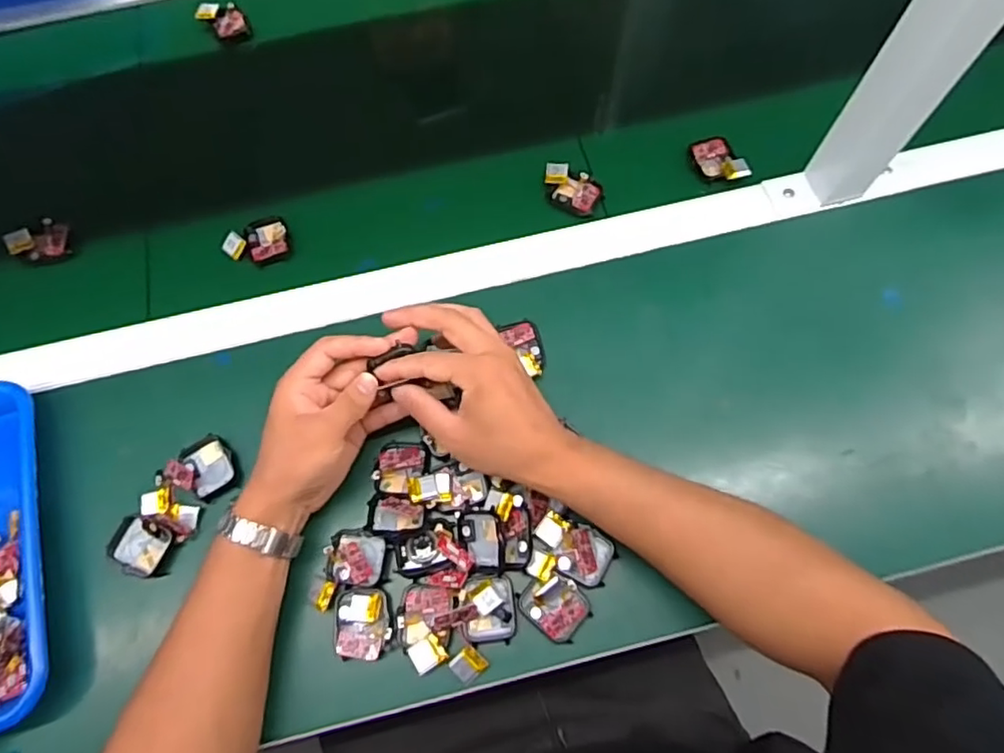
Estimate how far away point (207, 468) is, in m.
0.471
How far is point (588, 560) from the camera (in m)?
0.436
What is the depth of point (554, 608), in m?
0.421
